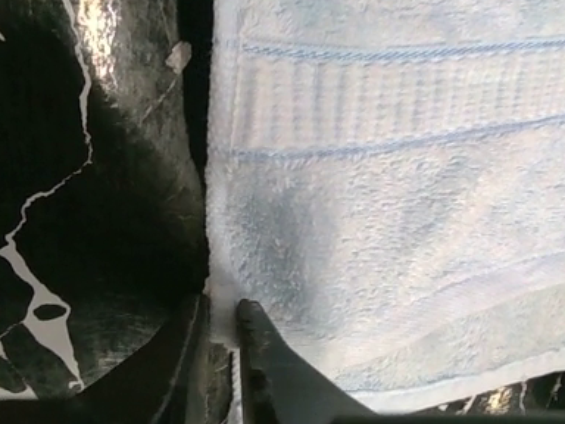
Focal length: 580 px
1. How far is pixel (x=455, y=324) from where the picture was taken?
roughly 19.9 centimeters
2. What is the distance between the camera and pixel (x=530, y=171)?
roughly 18.2 centimeters
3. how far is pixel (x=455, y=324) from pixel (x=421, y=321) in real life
roughly 1.7 centimeters
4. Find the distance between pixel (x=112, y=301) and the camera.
roughly 13.7 centimeters
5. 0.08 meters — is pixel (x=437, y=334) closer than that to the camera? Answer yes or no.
no
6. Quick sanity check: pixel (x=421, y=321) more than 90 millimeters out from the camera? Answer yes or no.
yes
